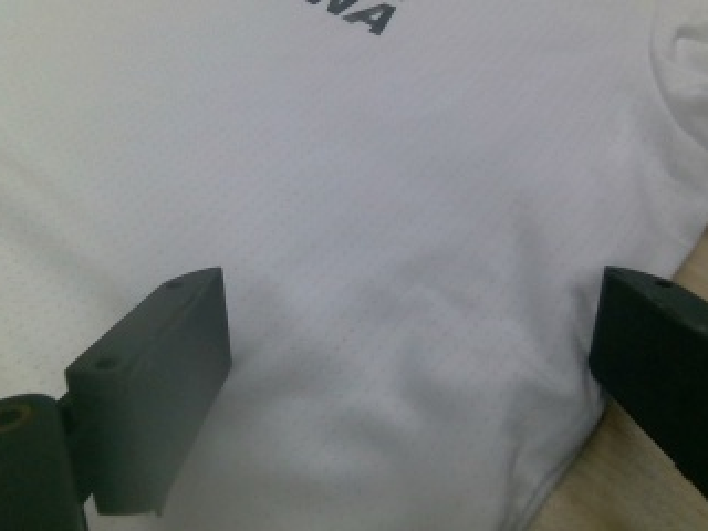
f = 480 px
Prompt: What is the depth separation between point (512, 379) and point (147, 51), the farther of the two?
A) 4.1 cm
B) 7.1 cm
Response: B)

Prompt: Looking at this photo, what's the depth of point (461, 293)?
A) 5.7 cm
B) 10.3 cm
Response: B)

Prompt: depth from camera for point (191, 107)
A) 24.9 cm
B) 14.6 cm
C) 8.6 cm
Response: B)

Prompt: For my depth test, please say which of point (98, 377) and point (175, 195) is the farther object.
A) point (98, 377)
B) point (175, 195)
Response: B)

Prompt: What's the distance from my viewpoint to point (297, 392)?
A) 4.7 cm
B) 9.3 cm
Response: B)

